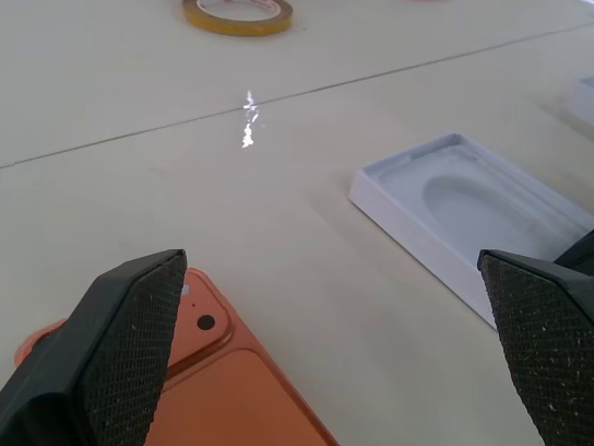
Q: distance from camera to the surface at (250, 367), in centimeters?
A: 15.6
Q: What's the 3D distance the surface at (250, 367) to the surface at (561, 403), in centimeters?
A: 10.7
Q: i need the depth for the surface at (260, 396)
Give it in centimeters.
A: 14.8
Q: From where the camera stands, is the surface at (561, 403) or the surface at (548, 258) closer?
A: surface at (561, 403)
Q: Can you measure the surface at (260, 396) to the surface at (548, 258), in centimeters?
A: 17.4
Q: Compute the depth of the surface at (102, 155) in camera coordinates. Give it in centimeters.
A: 24.8
Q: Looking at this photo, what's the depth of the surface at (531, 347), in centimeters?
A: 8.0
